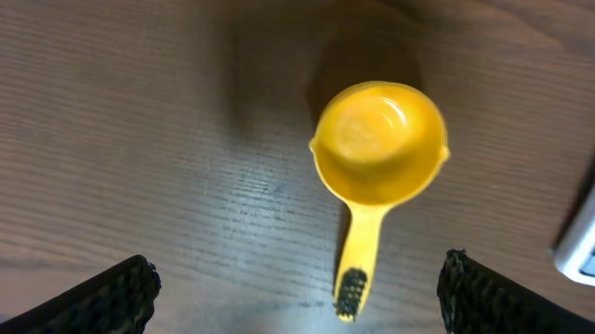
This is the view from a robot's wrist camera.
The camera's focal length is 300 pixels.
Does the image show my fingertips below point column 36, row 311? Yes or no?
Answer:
no
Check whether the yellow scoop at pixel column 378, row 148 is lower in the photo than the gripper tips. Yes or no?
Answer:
no
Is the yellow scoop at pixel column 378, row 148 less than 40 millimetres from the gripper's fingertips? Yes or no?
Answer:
no
